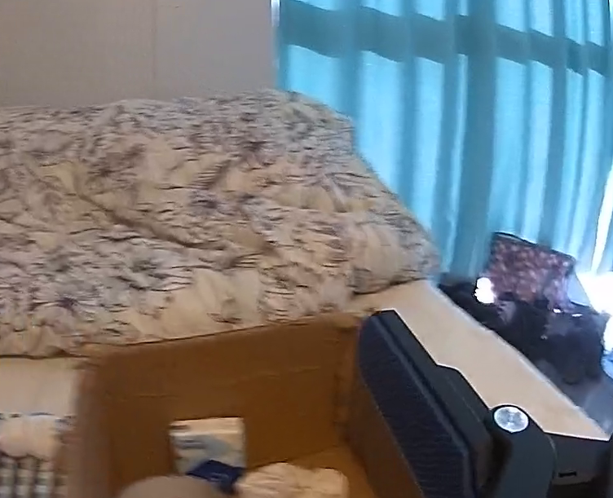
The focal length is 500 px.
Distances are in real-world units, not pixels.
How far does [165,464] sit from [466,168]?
5.340ft

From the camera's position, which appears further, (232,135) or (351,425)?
(232,135)

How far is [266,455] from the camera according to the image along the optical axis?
1.371ft

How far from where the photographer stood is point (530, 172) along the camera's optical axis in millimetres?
1889

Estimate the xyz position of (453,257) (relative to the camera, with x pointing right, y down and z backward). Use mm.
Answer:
(582, 45, -1932)

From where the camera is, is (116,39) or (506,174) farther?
(506,174)

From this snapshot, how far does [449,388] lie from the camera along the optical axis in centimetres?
10.4

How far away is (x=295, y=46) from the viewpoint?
4.580 ft

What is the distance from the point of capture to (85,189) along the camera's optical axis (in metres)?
0.788

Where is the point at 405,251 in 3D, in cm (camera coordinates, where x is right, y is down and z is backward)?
(14.3, 0.6, -72.0)

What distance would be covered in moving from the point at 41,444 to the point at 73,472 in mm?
185

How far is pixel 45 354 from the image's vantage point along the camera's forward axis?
21.37 inches

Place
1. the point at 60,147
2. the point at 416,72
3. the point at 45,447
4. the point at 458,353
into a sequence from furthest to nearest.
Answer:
the point at 416,72, the point at 60,147, the point at 458,353, the point at 45,447

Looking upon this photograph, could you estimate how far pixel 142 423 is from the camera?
14.07 inches

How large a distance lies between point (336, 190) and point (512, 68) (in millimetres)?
1303

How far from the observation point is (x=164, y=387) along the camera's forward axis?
1.161 ft

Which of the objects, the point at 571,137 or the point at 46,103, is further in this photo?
the point at 571,137

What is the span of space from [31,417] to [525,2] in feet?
6.339

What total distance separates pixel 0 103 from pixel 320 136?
33.85 inches

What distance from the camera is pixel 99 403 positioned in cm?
32.3

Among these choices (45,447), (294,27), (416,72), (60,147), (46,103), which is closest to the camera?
(45,447)

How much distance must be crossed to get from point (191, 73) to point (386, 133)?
655 mm

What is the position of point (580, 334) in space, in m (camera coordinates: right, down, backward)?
(1.005, 0.333, -1.612)
